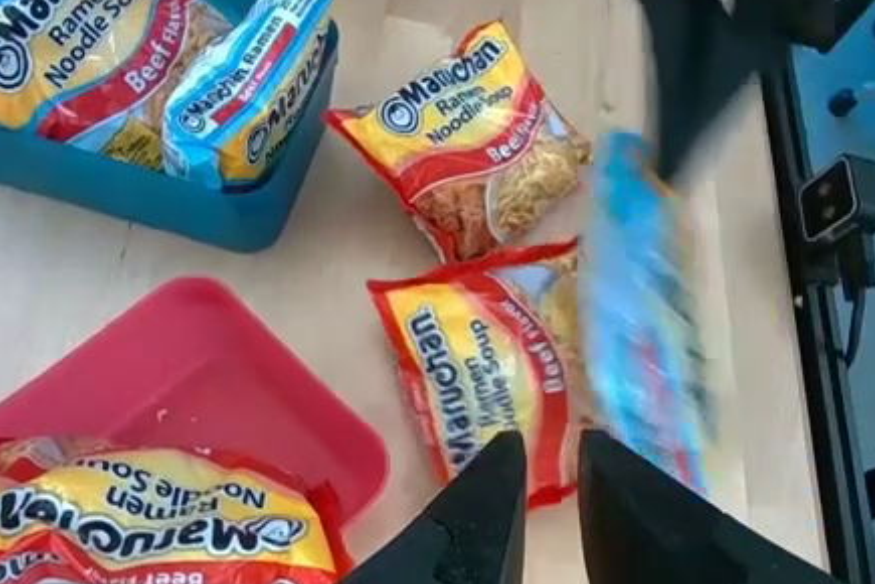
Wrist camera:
(1) Estimate depth: the red Maruchan packet at (99, 514). Use meters. Return JSON.
Solution: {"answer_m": 0.199}
(2) Does the TCP fall short of the teal bin at (236, 220) after 0.4 metres along its heading? Return JSON.
Solution: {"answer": false}
(3) To have my jaws aim straight at the red Maruchan packet at (99, 514), which way in my camera view: up or down? Return JSON.
Solution: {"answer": "down"}
(4) With respect to the gripper, is the teal bin at (236, 220) located on the left or on the right? Return JSON.
Solution: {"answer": "left"}
(5) Would you need to slide right to line up with the red Maruchan packet at (99, 514)? Return JSON.
Solution: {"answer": false}
